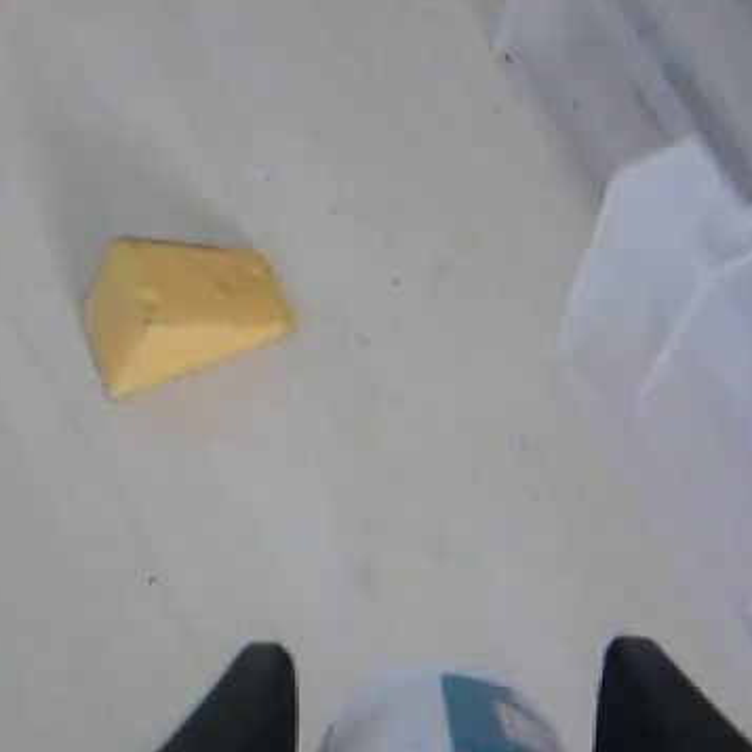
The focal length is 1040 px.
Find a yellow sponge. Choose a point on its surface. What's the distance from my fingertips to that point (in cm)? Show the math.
Where the fingertips would meet: at (447, 717), depth ≈ 12.0 cm
Yellow sponge: at (171, 306), depth ≈ 34.4 cm
Ahead = object depth - fingertip depth = 34.4 - 12.0 = 22.4 cm
Right of the fingertips ≈ -9.2 cm
Down from the fingertips ≈ -7.7 cm
Distance = sqrt(ahead^2 + right^2 + down^2) = sqrt(22.4^2 + (-9.2)^2 + (-7.7)^2) = 25.4 cm
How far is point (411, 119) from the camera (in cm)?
43.9
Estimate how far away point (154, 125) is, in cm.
41.9
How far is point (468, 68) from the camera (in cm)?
45.3
